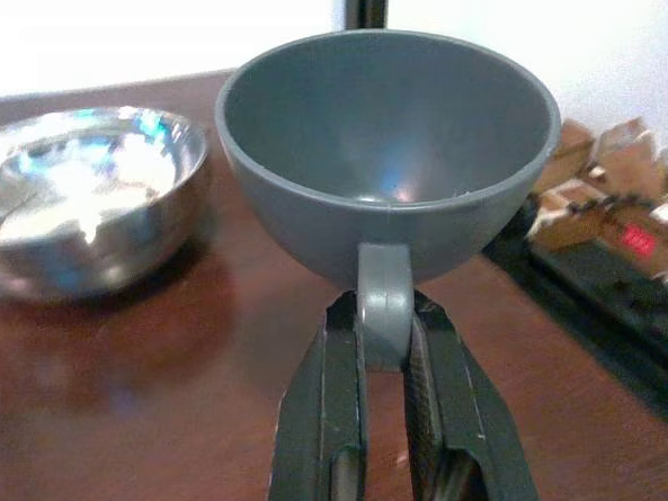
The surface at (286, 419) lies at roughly seven centimetres from the camera.
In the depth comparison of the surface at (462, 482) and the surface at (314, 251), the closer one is the surface at (462, 482).
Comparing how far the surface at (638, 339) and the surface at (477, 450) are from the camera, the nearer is the surface at (477, 450).
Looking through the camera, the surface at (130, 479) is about nineteen centimetres away.
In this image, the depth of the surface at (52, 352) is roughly twenty-four centimetres.
